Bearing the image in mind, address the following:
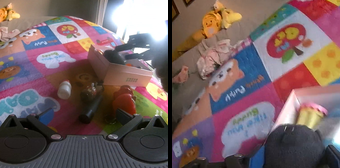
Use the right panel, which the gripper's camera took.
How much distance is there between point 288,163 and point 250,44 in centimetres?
49.7

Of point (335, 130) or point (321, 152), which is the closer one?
point (321, 152)

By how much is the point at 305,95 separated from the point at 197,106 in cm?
38.0

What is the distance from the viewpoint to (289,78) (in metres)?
0.417

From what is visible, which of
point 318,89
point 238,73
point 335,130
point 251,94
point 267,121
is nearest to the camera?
point 335,130

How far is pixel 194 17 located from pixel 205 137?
1744 mm

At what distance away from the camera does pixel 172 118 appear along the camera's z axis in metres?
1.444

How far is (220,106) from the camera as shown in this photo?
1.554 ft

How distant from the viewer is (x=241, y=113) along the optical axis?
0.428m

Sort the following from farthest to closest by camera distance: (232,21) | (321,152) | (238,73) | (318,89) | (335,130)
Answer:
(232,21)
(238,73)
(318,89)
(335,130)
(321,152)

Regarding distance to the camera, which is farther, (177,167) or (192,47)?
(192,47)

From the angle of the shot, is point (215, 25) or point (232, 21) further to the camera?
point (215, 25)

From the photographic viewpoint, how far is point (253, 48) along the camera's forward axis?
0.556m

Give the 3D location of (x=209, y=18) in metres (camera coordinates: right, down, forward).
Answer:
(-0.505, -0.675, 1.600)

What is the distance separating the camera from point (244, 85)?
479mm

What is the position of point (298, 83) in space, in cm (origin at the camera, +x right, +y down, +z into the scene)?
(10.3, -0.3, 39.6)

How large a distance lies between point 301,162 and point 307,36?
394mm

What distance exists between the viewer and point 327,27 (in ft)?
1.370

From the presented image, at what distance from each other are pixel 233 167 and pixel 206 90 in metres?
0.494

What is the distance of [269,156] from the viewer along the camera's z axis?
0.142m

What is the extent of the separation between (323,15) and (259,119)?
353 millimetres

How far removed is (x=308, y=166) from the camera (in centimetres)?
11.9

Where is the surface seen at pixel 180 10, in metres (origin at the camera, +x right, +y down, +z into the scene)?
(-0.994, -0.931, 1.824)
